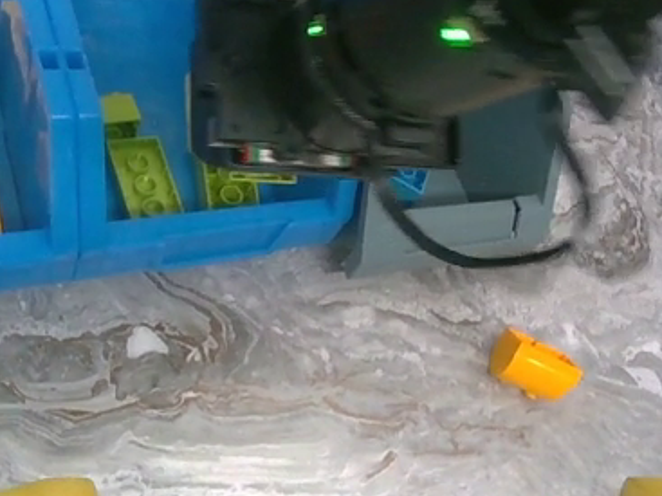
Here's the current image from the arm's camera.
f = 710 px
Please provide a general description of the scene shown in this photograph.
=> Plastic storage bins, some holding toy building bricks, stand on a marbled surface, with a single brick lying loose in front of them. A dark mechanical device with small lights and a cable hangs over the bins. Parts of two rounded objects are visible at the lower corners.
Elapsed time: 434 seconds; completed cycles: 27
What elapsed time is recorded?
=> 434 seconds
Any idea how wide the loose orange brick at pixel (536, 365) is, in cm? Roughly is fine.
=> 4
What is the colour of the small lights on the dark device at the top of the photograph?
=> Bright green
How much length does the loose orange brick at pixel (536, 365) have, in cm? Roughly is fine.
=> 6
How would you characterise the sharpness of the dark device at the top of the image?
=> It is noticeably blurred.
